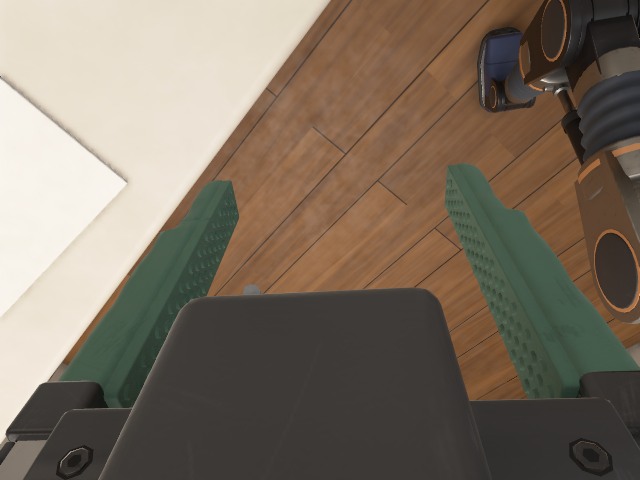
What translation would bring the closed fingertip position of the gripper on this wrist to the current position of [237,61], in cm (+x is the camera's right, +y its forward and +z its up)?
(-8.0, 21.2, 13.8)

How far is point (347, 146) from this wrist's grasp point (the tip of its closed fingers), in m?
1.048

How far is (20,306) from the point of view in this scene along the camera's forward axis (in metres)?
0.549

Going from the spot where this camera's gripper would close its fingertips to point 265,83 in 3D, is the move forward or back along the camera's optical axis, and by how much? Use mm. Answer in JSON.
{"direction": "forward", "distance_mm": 226}

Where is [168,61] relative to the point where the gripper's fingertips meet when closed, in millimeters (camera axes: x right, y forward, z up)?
(-141, 215, 139)

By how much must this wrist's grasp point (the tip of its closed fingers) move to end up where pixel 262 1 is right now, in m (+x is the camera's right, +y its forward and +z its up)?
(-0.054, 0.187, 0.177)

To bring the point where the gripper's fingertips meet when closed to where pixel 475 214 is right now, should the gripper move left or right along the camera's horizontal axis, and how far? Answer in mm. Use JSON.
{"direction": "right", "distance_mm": 38}

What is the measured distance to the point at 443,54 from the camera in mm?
1050

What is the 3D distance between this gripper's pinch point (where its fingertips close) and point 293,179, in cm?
109.3

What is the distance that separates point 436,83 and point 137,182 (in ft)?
2.847

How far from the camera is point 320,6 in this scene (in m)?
0.357

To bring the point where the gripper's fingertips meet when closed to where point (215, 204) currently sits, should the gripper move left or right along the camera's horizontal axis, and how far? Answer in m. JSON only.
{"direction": "left", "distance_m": 0.043}

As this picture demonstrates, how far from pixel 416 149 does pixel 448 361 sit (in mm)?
1196

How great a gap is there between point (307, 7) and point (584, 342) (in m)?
0.350

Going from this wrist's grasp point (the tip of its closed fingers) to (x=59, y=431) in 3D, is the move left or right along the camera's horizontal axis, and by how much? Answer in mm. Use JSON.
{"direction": "left", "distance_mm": 46}

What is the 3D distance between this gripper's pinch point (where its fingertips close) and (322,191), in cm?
110.2

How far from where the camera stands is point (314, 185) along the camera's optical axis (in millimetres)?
1253

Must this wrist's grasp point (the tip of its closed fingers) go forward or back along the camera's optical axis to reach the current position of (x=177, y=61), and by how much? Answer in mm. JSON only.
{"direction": "forward", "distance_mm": 215}

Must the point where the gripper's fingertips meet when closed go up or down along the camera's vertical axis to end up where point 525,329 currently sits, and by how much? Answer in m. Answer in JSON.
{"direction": "down", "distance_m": 0.037}

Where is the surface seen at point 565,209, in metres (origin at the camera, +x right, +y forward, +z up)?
(0.715, 1.258, 0.089)
